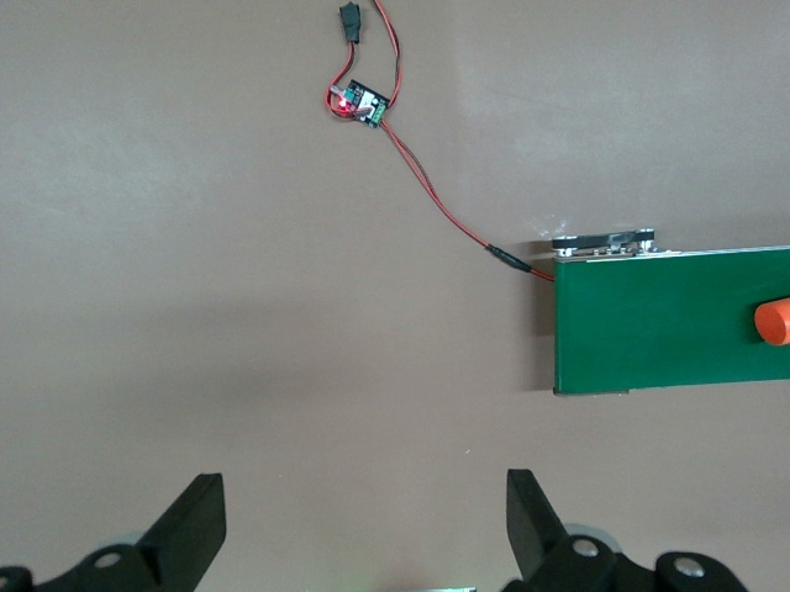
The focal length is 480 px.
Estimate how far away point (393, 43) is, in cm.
53.1
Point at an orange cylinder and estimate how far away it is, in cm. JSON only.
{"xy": [772, 315], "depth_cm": 49.5}
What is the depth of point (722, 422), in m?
0.618
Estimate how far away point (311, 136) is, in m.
0.551
